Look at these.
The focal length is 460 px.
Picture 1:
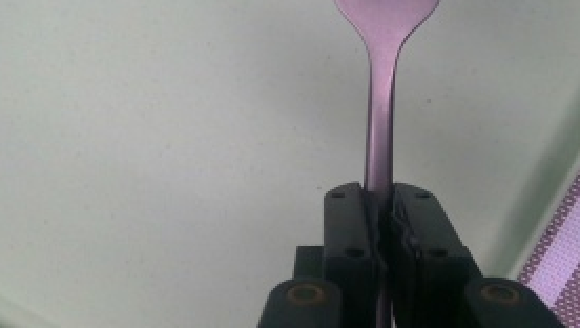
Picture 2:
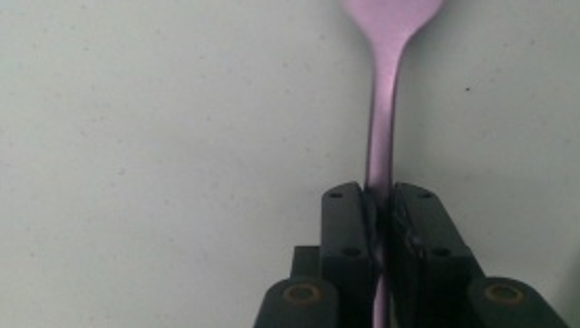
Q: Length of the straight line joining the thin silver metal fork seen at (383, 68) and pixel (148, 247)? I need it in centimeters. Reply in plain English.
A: Straight line: 8.5 cm.
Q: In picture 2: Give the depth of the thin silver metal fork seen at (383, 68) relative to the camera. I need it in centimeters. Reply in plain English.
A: That's 9.6 cm.
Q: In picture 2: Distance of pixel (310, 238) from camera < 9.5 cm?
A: No.
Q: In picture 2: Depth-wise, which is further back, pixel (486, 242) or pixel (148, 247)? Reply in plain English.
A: That would be pixel (148, 247).
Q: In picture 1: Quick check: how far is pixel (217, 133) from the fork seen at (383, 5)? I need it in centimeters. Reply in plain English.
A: Best guess: 9.2 cm.
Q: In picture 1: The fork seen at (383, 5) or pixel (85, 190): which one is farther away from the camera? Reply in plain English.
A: Pixel (85, 190) is the more distant one.
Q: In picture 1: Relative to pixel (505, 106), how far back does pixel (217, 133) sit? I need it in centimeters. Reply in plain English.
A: Around 2.6 cm deeper.
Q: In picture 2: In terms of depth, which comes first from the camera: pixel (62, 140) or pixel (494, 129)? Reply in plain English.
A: The closer one is pixel (494, 129).
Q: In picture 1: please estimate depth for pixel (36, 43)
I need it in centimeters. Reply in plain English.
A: Roughly 18.4 cm.
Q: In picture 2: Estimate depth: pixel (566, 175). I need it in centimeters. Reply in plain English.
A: 10.2 cm from the camera.
